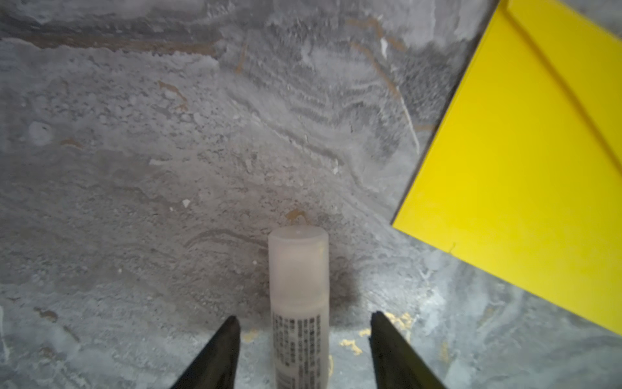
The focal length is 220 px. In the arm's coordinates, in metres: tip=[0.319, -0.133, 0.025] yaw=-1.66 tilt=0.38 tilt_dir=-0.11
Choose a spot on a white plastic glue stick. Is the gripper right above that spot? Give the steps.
White plastic glue stick: pixel (294, 362)
Spot straight below the gripper: (302, 326)
Gap right in the image ≈ -0.003 m
Gap up in the image ≈ -0.006 m
Image right, in the arm's axes = (cos(yaw), sin(yaw)) = (cos(-1.66), sin(-1.66)) = (-0.089, -0.996)
Image up, in the arm's axes = (-sin(yaw), cos(yaw)) = (0.996, -0.089)
Move = gap right * image right + gap up * image up = -0.003 * (-0.089, -0.996) + (-0.006) * (0.996, -0.089) = (-0.006, 0.004) m
New position = tip + move = (0.319, -0.133) + (-0.006, 0.004) = (0.313, -0.129) m
Distance to move = sqrt((-0.006)^2 + 0.004^2) = 0.007 m
Lined up (within 0.02 m)? 0.007 < 0.02, so yes
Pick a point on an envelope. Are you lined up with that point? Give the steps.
Envelope: pixel (512, 200)
Spot straight below the gripper: (302, 326)
Gap right in the image ≈ 0.100 m
Gap up in the image ≈ 0.050 m
Image right, in the arm's axes = (cos(yaw), sin(yaw)) = (cos(-1.66), sin(-1.66)) = (-0.089, -0.996)
Image up, in the arm's axes = (-sin(yaw), cos(yaw)) = (0.996, -0.089)
Move = gap right * image right + gap up * image up = 0.100 * (-0.089, -0.996) + 0.050 * (0.996, -0.089) = (0.041, -0.104) m
New position = tip + move = (0.319, -0.133) + (0.041, -0.104) = (0.360, -0.237) m
Distance to move = sqrt(0.041^2 + (-0.104)^2) = 0.112 m
Lined up (within 0.02 m)? 0.112 >= 0.02, so no
